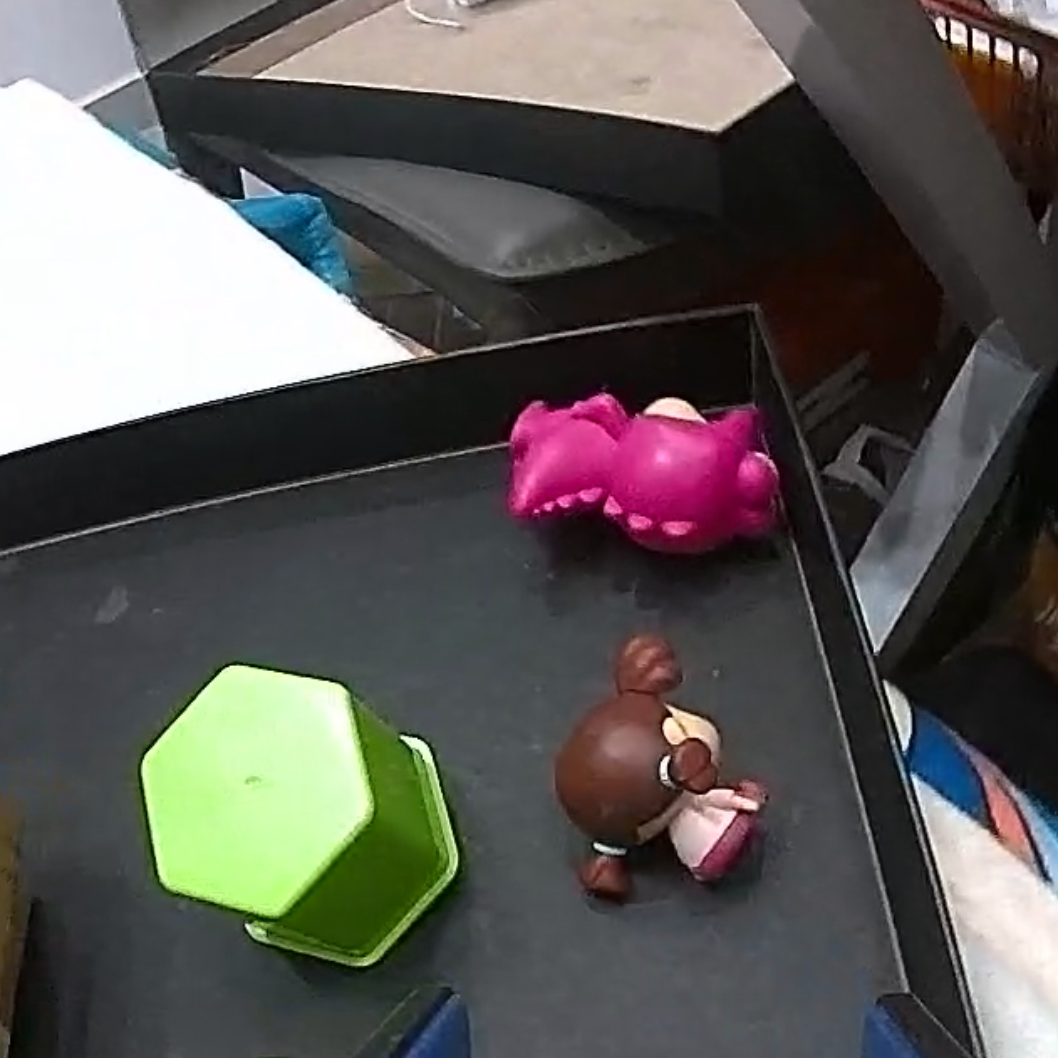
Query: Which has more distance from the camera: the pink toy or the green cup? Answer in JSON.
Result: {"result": "pink toy"}
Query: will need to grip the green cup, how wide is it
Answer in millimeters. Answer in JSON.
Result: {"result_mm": 45}
